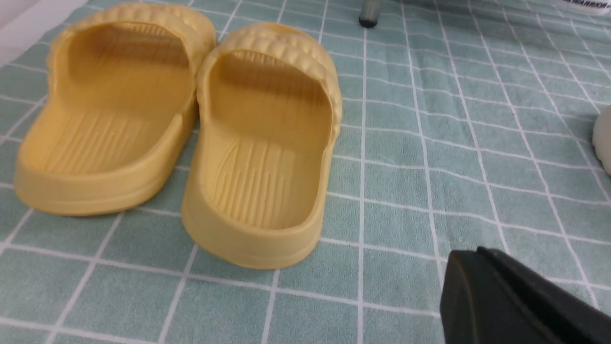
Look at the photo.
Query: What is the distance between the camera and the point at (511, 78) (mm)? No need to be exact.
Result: 446mm
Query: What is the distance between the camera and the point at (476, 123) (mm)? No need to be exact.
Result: 379mm
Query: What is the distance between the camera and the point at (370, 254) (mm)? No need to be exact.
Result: 257mm
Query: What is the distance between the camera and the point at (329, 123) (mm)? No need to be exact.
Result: 292mm
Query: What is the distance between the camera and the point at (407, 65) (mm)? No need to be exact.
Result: 435mm
